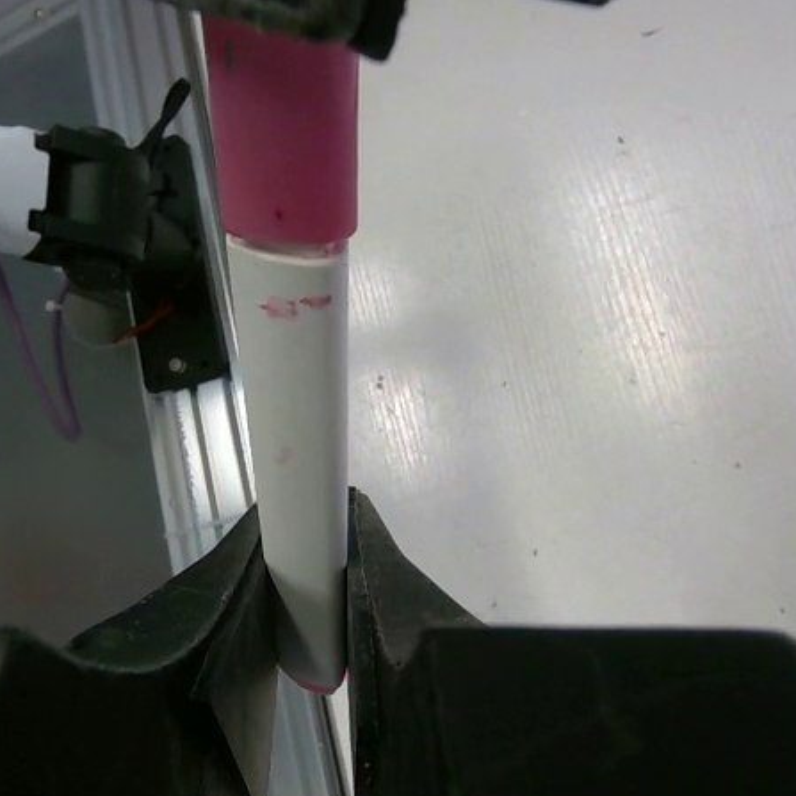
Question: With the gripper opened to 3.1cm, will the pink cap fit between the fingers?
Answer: Yes

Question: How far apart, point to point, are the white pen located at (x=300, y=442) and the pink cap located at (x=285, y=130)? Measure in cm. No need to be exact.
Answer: Approximately 4cm

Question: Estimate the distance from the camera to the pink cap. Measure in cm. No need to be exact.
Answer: Approximately 6cm

